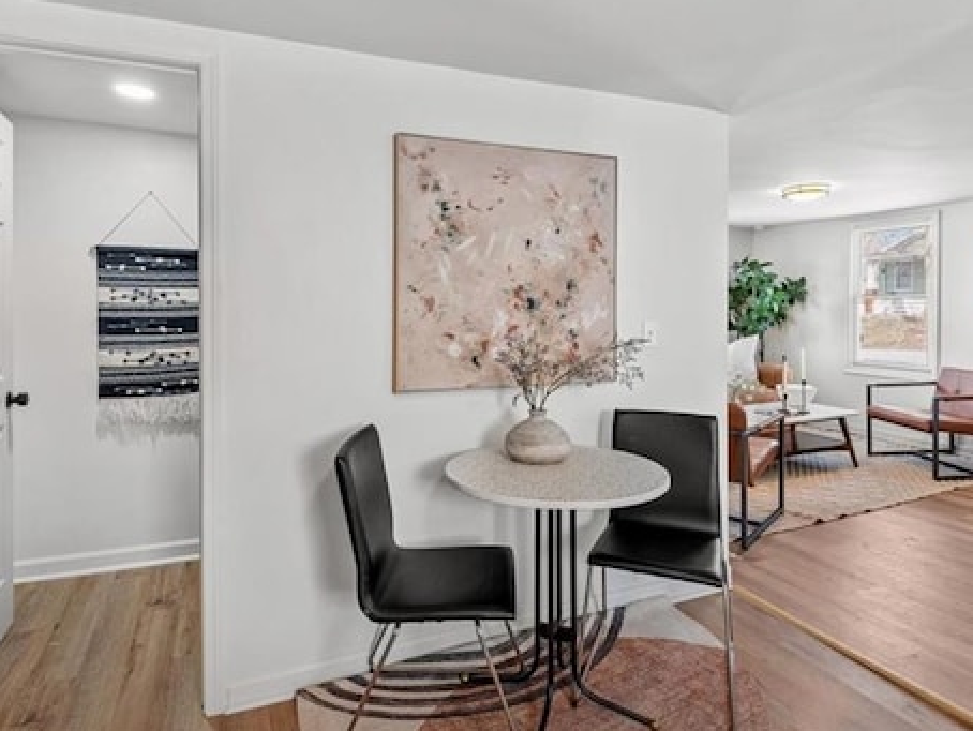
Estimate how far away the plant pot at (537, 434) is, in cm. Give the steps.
Edges: (503, 443), (571, 443)
Actual size ~ 23.8 cm
Size in the image = 571 - 503 = 68 px
Focal length ~ 640 px
Depth = focal length * actual size / size in the image = 640 * 23.8 / 68 = 224.0 cm
